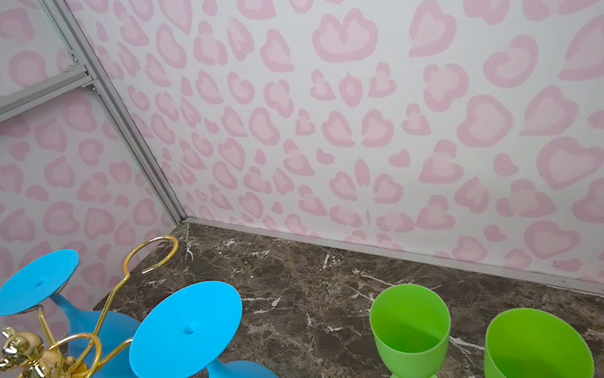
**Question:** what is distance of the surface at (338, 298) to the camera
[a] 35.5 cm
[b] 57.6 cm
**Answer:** [b]

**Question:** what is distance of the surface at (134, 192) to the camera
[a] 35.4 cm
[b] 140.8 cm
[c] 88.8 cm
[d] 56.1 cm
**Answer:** [c]

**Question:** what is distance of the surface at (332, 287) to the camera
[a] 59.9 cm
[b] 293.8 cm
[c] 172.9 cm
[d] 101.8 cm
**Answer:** [a]

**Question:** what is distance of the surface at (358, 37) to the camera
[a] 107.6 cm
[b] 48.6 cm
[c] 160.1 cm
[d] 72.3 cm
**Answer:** [b]

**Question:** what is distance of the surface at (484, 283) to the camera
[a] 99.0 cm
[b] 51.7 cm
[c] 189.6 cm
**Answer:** [b]

